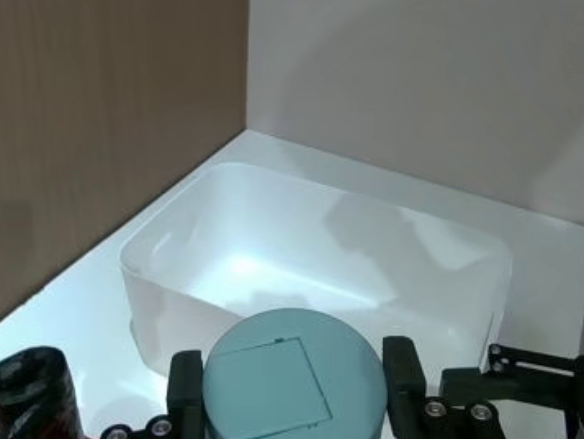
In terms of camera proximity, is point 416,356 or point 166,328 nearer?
point 416,356

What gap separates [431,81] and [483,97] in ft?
0.219

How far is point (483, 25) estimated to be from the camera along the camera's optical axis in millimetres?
741

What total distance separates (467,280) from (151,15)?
0.424 metres

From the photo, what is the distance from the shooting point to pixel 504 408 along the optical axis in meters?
0.584

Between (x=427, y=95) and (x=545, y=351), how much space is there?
0.340 metres

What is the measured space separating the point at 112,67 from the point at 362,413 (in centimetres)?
55.7

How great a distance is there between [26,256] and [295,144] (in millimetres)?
434

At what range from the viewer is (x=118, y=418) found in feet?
1.775

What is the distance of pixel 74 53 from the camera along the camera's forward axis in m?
0.592

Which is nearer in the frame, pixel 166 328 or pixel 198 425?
pixel 198 425

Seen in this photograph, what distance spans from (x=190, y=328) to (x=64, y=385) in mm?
154

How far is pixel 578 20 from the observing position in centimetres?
69.4

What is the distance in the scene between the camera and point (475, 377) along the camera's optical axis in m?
0.308

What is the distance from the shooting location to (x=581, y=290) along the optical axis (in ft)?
2.355

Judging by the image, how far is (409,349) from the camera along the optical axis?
0.179 m

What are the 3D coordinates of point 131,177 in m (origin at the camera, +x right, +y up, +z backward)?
(-0.187, 0.049, -0.743)

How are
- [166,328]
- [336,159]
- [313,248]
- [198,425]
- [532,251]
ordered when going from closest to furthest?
[198,425]
[166,328]
[313,248]
[532,251]
[336,159]

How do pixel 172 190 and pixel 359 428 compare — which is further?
pixel 172 190

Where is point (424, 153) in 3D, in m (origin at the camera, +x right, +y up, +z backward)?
(0.176, 0.089, -0.860)

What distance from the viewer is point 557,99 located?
2.457ft

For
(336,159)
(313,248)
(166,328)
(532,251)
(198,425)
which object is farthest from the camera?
(336,159)

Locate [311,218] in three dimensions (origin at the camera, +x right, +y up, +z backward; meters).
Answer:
(0.019, 0.002, -0.656)
